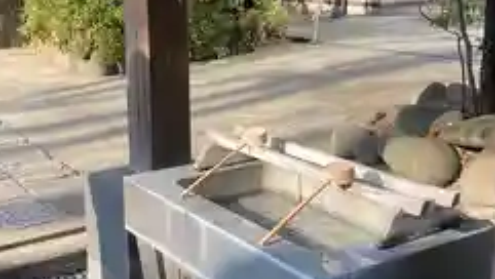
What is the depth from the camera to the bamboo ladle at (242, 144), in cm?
267.2
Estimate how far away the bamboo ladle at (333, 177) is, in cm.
233.4
